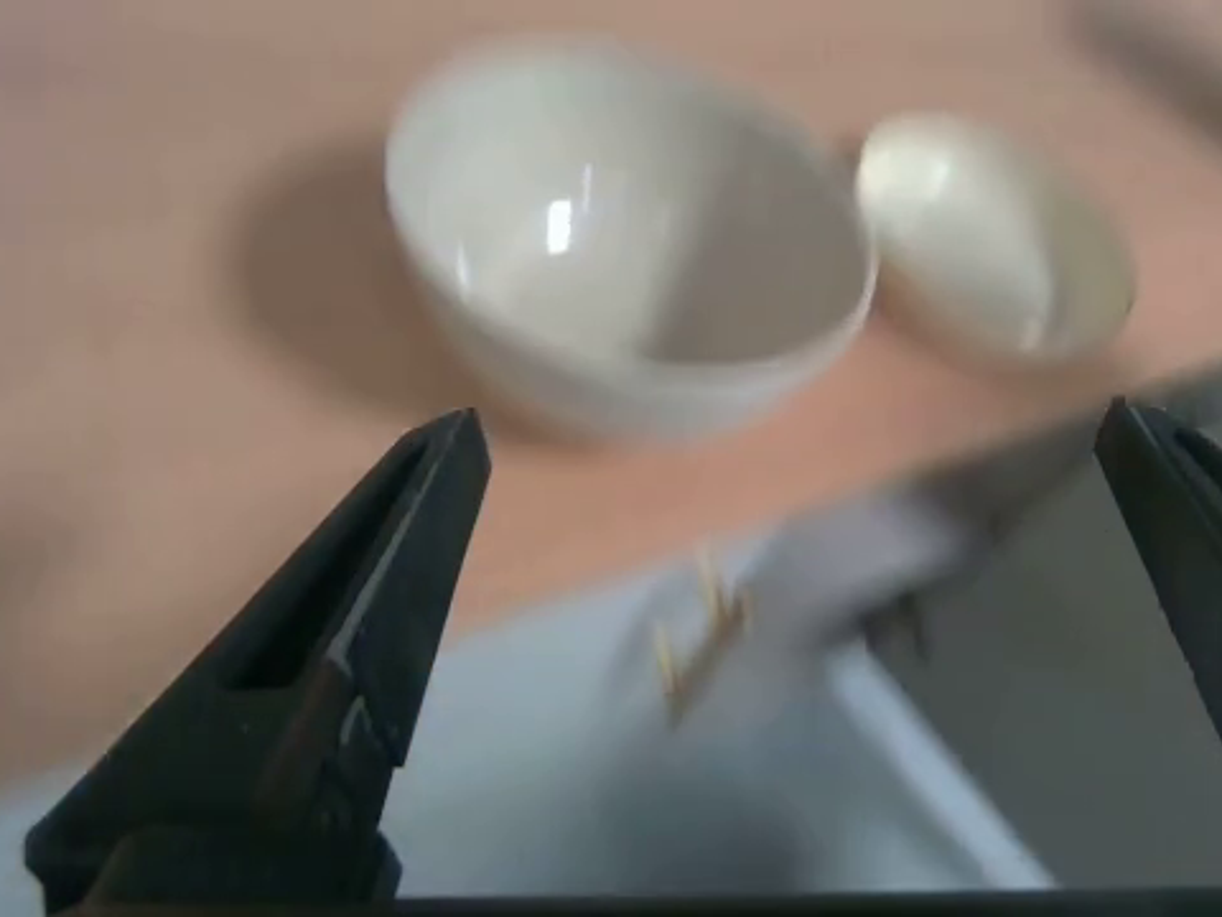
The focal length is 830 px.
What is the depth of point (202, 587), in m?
0.176
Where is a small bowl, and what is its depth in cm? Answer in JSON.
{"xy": [1001, 250], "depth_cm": 37.5}
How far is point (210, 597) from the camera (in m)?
0.175
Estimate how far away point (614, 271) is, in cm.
27.8
